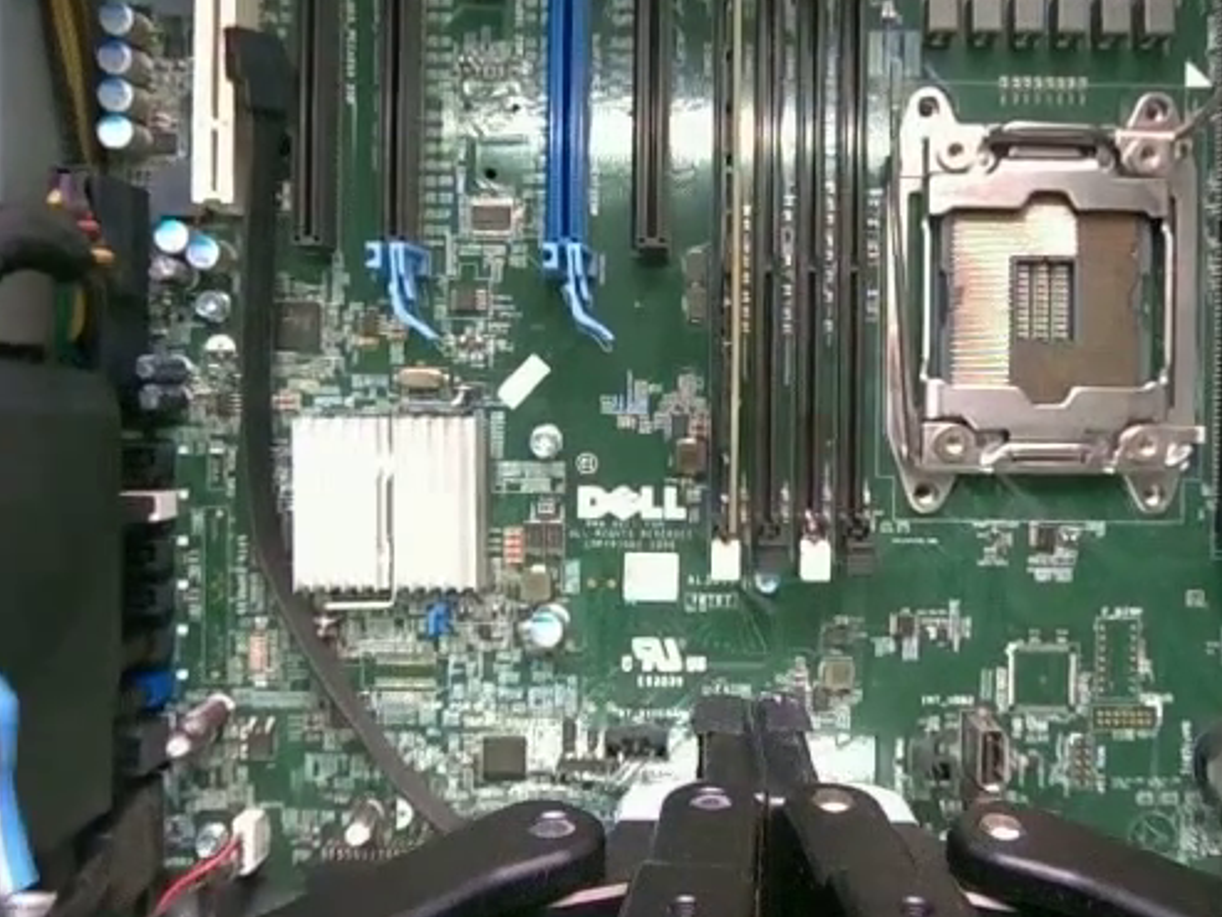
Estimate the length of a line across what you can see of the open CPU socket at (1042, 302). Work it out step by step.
Actual span ≈ 8.4 cm
Endpoints: (1042, 125), (1042, 474)
Apparent span = 474 - 125 = 349 px
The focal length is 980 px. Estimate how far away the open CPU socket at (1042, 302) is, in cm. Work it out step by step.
Distance from the camera = focal length · actual span / apparent span = 980 · 8.4 / 349 = 23.6 cm
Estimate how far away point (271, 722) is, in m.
0.241
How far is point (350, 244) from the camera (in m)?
0.241
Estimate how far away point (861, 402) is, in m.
0.238
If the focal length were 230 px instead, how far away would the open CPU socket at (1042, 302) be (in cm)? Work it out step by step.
Distance from the camera = focal length · actual span / apparent span = 230 · 8.4 / 349 = 5.5 cm
